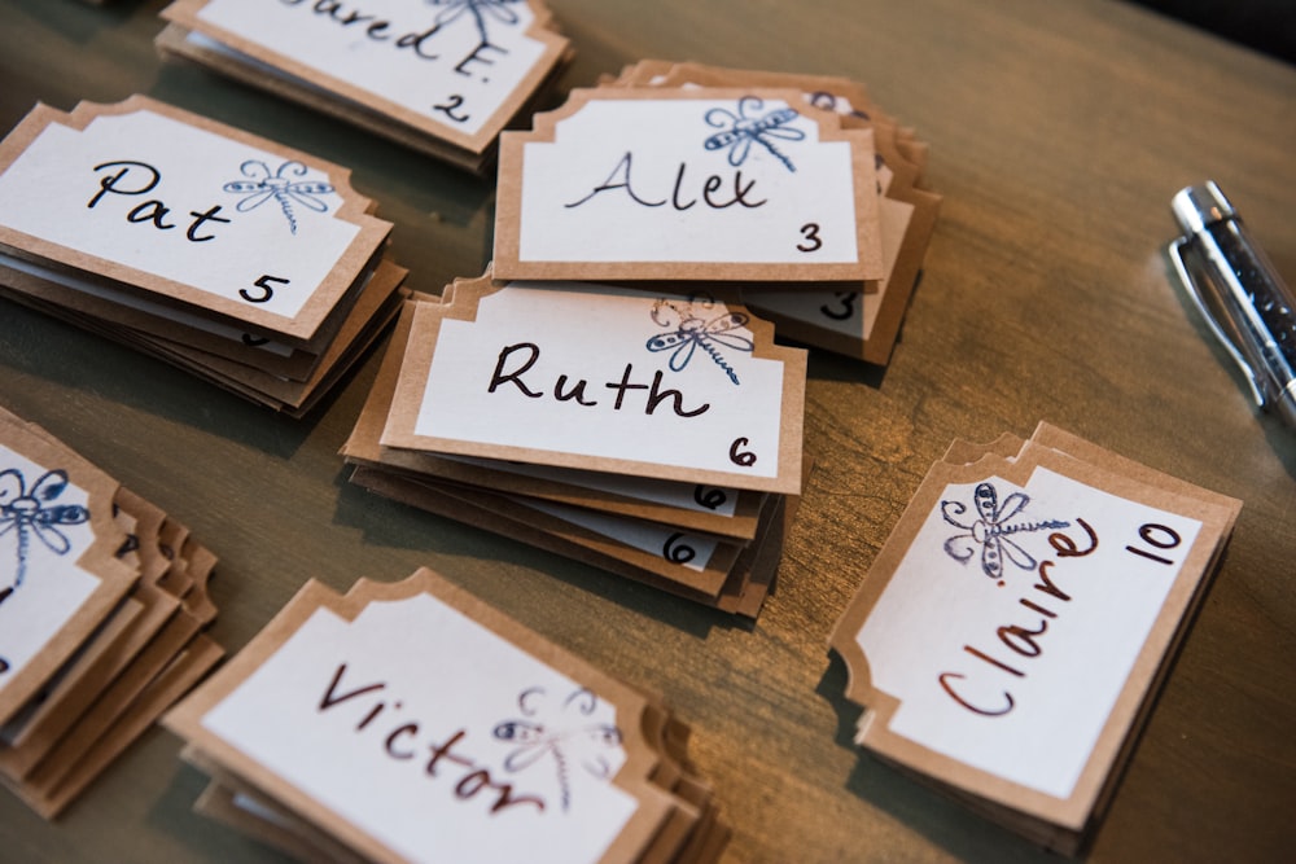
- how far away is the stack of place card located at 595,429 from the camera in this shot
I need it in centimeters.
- 37.5 centimeters or so.
